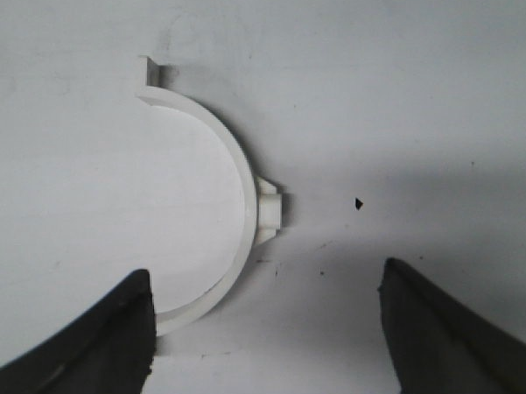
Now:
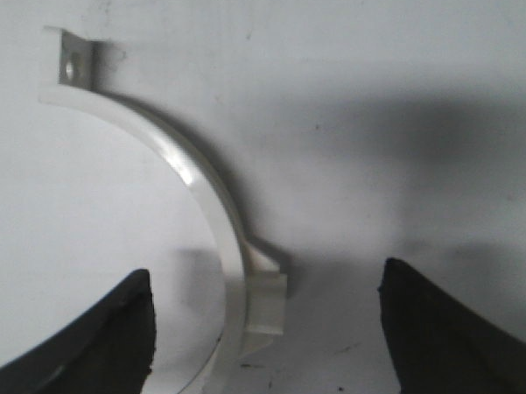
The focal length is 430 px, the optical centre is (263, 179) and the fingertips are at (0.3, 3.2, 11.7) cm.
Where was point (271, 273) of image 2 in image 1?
[271, 192]
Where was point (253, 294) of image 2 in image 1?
[261, 203]
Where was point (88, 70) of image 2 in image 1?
[158, 81]
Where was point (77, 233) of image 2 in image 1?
[150, 181]
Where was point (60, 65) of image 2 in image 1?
[146, 75]
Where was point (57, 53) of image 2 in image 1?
[145, 69]
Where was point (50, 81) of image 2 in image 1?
[141, 84]
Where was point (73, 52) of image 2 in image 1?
[151, 70]
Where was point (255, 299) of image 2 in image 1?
[262, 205]
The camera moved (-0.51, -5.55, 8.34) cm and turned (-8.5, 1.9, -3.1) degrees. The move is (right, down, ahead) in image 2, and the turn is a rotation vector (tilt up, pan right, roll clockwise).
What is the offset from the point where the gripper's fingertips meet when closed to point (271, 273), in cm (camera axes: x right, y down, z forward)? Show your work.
Same point in image 1: (271, 192)
Lens distortion: small
With the camera's turn undone = (271, 192) rotated by (8.5, -1.9, 3.1) degrees = (258, 128)
Shift in y = 128 - 273 = -145 px
Pixels from centre = 128 - 179 = -51 px
Depth = (focal length · move down - pixels from centre · move ahead) / shift = (430 · (-5.55) - (-51) · 8.34) / (-145) = (-2386.5 - (-425.34)) / (-145) = -1961.16 / (-145) = 13.5 cm
Right of the camera = (x - centre x) · depth / focal length = (271 - 263) · 13.5 / 430 = 0.3 cm
Down from the camera = (y - centre y) · depth / focal length = (273 - 179) · 13.5 / 430 = 3.0 cm
Offset = (right, down, depth) - fingertips = (0.3, 3.0, 13.5) - (0.3, 3.2, 11.7) = (0.0, -0.2, 1.8) cm
Between the fingers? no
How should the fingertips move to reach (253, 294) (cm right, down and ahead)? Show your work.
Same point in image 1: (261, 203)
Lens distortion: small
With the camera's turn undone = (261, 203) rotated by (8.5, -1.9, 3.1) degrees = (247, 139)
Shift in y = 139 - 294 = -155 px
Pixels from centre = 139 - 179 = -40 px
Depth = (focal length · move down - pixels from centre · move ahead) / shift = (430 · (-5.55) - (-40) · 8.34) / (-155) = (-2386.5 - (-333.6)) / (-155) = -2052.9 / (-155) = 13.2 cm
Right of the camera = (x - centre x) · depth / focal length = (253 - 263) · 13.2 / 430 = -0.3 cm
Down from the camera = (y - centre y) · depth / focal length = (294 - 179) · 13.2 / 430 = 3.5 cm
Offset = (right, down, depth) - fingertips = (-0.3, 3.5, 13.2) - (0.3, 3.2, 11.7) = (-0.6, 0.3, 1.5) cm
Between the fingers? maybe
